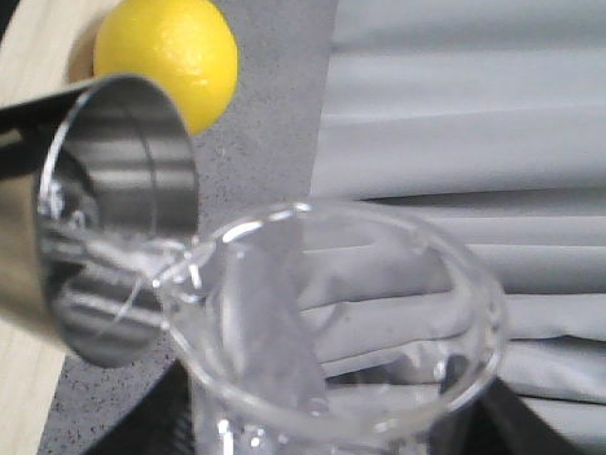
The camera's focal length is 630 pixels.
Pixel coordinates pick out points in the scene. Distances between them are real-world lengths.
Input: Any idea how far pixel (468, 114) is from pixel (541, 214)?
Output: 12.8cm
Input: Does pixel (218, 97) lie farther from the camera than pixel (541, 214)? Return a boolean.
Output: false
Input: Give me the depth of pixel (497, 126).
Output: 63.0cm
Input: Please verify whether the lens is less than 4.3cm from pixel (4, 201). Return a boolean.
Output: false
Input: Measure pixel (4, 201) to pixel (497, 126), straight line.
Output: 59.8cm
